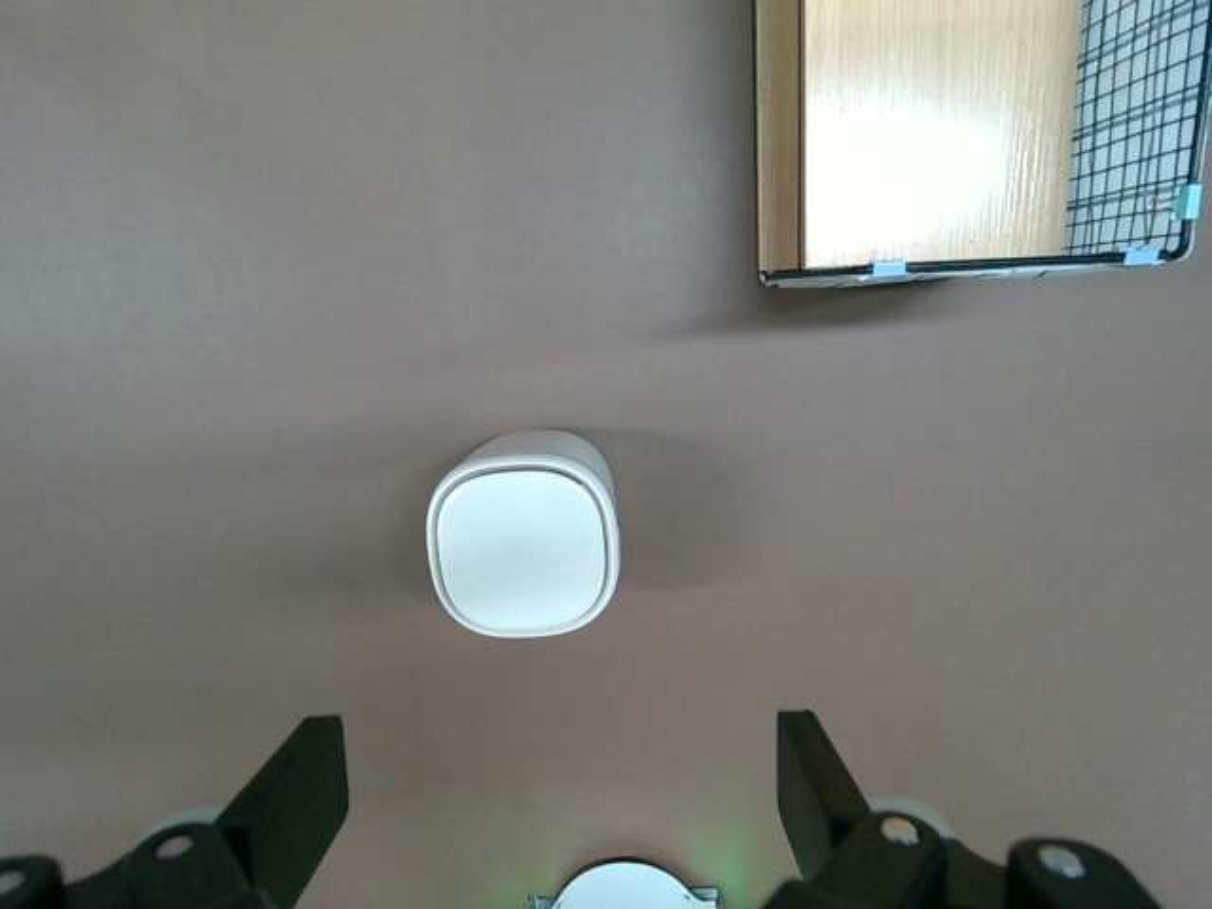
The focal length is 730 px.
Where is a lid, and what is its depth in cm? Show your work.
Location: (523, 544)
Edge pixels: (430, 551), (612, 551)
Apparent span = 612 - 430 = 182 px
Real span ≈ 12.7 cm
Distance from the camera = focal length * real span / apparent span = 730 * 12.7 / 182 = 50.9 cm
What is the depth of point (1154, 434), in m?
0.607
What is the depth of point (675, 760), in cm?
68.8
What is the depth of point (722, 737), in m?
0.681
